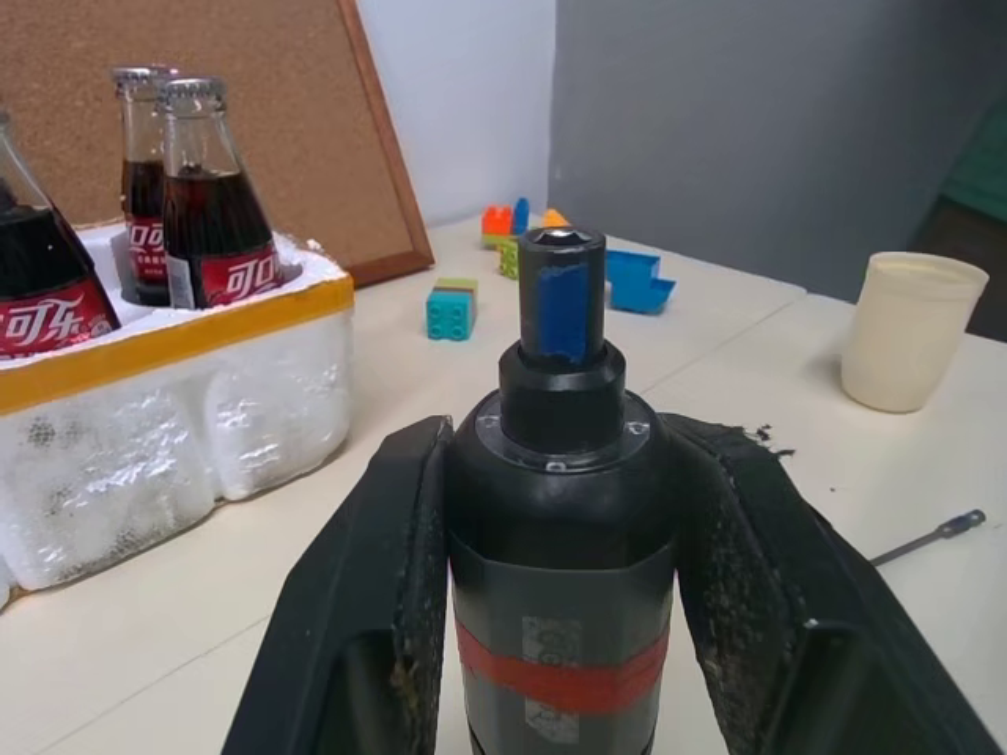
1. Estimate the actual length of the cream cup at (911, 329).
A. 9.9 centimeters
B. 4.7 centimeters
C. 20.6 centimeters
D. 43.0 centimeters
A
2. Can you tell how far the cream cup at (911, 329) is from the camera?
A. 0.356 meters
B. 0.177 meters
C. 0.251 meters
A
